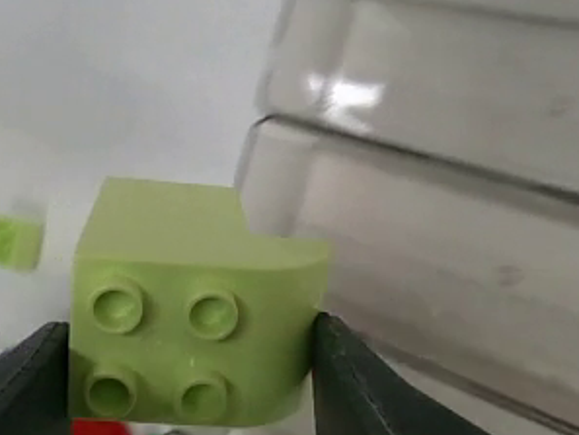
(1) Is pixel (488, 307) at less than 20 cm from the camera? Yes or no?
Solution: No
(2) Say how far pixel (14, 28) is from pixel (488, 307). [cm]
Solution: Roughly 38.0 cm
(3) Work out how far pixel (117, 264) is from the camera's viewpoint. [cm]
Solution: Roughly 12.9 cm
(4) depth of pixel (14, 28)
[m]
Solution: Roughly 0.536 m
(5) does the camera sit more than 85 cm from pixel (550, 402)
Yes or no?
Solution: No
